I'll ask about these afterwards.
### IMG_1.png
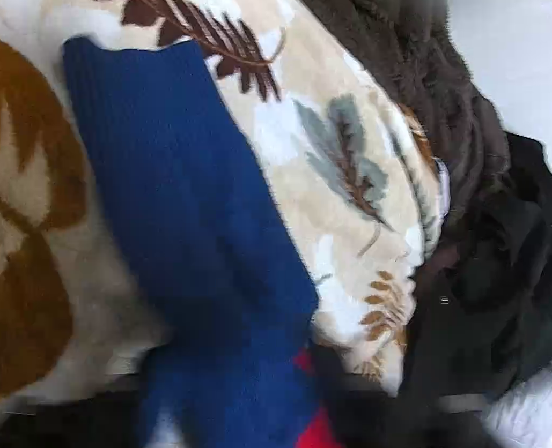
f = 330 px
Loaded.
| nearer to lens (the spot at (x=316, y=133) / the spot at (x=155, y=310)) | the spot at (x=155, y=310) |
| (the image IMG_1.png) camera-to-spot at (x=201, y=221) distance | 12 cm |
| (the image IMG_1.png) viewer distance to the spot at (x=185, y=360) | 11 cm |
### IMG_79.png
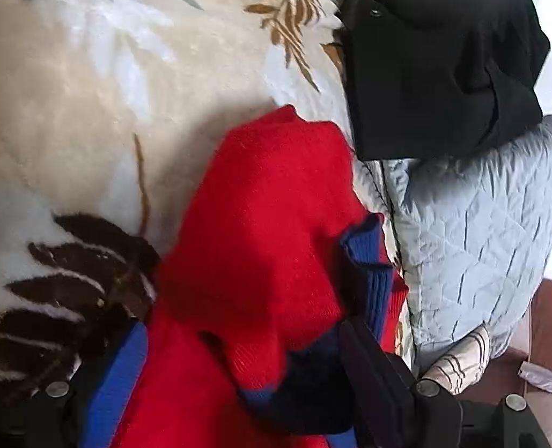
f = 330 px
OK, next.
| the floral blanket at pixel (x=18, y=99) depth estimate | 7 cm |
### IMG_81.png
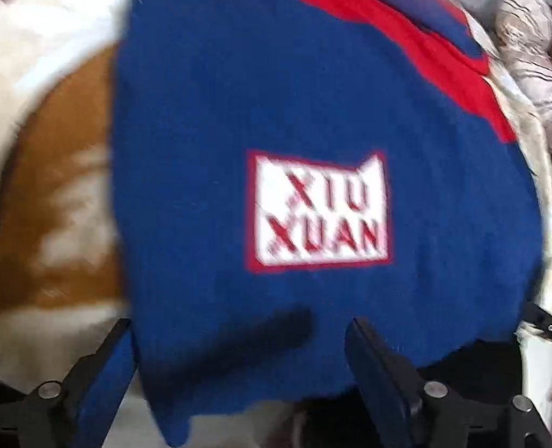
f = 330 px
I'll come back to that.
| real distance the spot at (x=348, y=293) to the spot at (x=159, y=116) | 11 cm |
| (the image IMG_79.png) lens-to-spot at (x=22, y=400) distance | 7 cm |
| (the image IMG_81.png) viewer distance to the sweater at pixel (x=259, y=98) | 14 cm |
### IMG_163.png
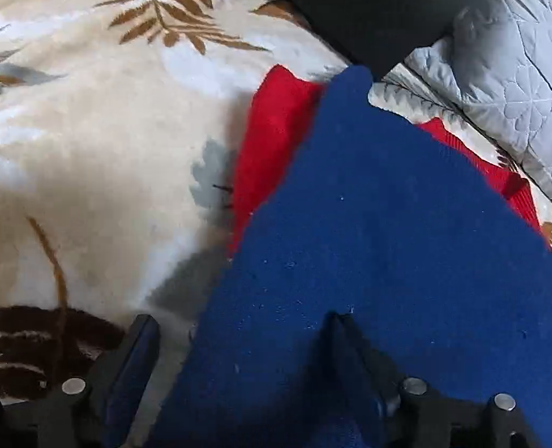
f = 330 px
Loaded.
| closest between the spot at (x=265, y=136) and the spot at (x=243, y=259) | the spot at (x=243, y=259) |
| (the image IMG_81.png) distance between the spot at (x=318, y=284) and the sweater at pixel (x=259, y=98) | 8 cm |
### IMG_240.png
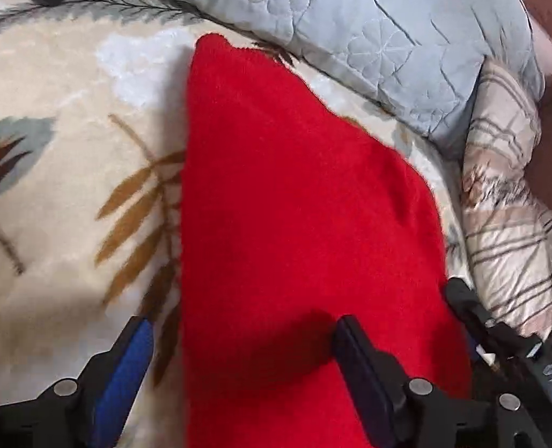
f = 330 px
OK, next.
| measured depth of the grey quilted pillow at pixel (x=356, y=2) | 27 cm |
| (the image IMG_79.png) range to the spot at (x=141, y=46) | 11 cm |
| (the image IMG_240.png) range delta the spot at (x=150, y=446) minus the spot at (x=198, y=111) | -5 cm |
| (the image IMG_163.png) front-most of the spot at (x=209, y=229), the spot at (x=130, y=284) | the spot at (x=130, y=284) |
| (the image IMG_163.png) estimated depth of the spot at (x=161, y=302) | 12 cm |
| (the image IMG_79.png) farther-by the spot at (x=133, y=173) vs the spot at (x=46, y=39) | 5 cm |
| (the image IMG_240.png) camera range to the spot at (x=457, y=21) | 33 cm |
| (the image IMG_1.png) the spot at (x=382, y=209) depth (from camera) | 31 cm |
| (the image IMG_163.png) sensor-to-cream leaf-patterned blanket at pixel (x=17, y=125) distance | 11 cm |
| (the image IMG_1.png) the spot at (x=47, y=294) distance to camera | 8 cm |
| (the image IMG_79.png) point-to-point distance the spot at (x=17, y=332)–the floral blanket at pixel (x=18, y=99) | 7 cm |
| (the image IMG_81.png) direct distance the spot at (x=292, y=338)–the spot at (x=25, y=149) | 13 cm |
